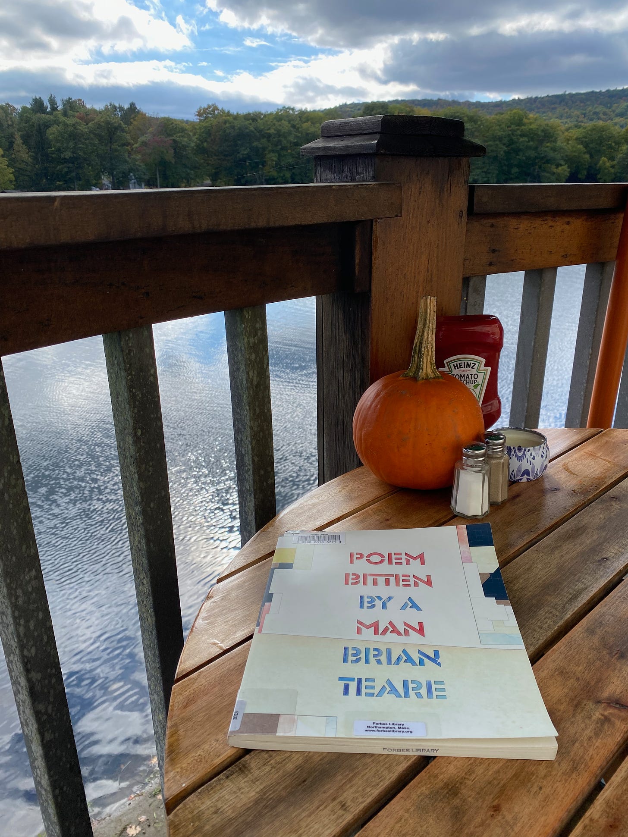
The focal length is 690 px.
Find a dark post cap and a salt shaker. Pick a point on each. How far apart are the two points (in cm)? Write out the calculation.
Dark post cap: pixel (394, 136), depth ~ 83.4 cm
Salt shaker: pixel (471, 483), depth ~ 73.0 cm
Difference across the image ~ 41.4 cm
Depth difference = 83.4 - 73.0 = 10.4 cm
Distance = sqrt(difference across the image**2 + depth difference**2) = sqrt(41.4**2 + 10.4**2) = 42.7 cm
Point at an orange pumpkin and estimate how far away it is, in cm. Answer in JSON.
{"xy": [417, 417], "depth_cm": 76.6}
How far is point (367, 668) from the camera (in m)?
0.516
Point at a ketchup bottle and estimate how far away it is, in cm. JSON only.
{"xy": [472, 356], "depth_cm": 91.0}
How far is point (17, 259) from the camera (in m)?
0.590
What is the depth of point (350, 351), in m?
0.941
